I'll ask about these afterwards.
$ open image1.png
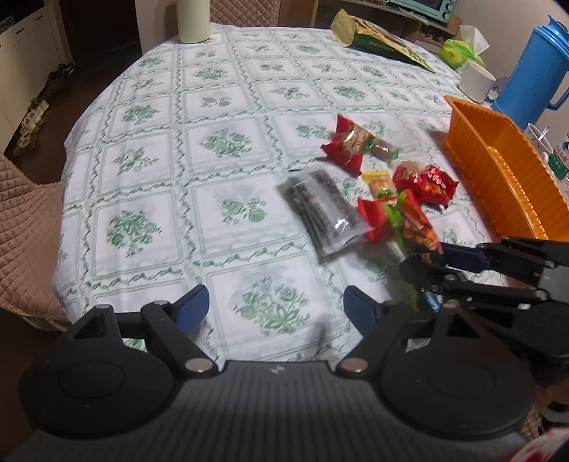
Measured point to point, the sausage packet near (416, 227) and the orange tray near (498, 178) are 17.7 cm apart.
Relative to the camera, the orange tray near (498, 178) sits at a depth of 22.7 cm.
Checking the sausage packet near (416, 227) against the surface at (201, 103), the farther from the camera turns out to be the surface at (201, 103).
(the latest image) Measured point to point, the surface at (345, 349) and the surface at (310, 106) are 28.4 cm apart.
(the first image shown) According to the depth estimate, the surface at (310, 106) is 31.9 cm from the camera.
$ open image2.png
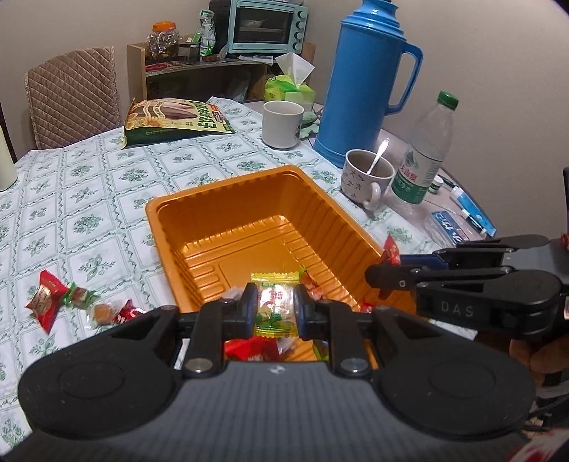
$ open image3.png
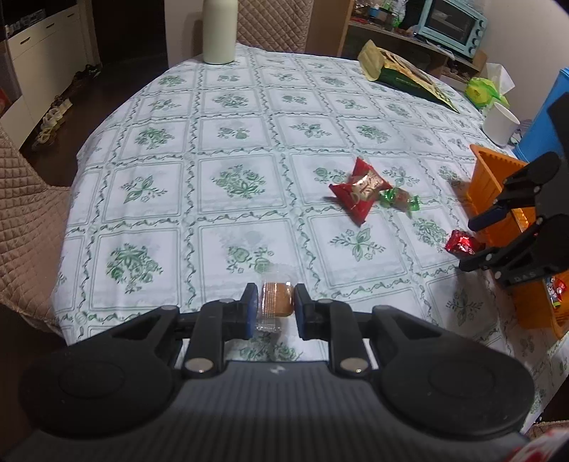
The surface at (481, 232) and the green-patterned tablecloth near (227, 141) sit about 34.4 cm from each other.
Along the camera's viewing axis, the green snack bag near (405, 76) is 45.4 cm out.
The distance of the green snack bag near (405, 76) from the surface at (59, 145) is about 198.3 cm.
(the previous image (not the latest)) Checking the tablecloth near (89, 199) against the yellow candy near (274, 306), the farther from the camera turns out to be the tablecloth.
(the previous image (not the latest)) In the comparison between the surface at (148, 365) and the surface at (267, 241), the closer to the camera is the surface at (148, 365).
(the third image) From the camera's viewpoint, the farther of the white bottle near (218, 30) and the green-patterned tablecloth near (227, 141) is the white bottle.
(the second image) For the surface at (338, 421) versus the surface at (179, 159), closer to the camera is the surface at (338, 421).
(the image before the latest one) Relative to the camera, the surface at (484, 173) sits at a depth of 72.7 cm.
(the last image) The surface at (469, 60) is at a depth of 95.0 cm.
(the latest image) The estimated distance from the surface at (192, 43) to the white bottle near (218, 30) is 93.1 cm.
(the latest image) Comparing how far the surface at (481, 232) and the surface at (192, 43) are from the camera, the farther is the surface at (192, 43).
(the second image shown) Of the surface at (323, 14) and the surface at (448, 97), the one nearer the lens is the surface at (448, 97).
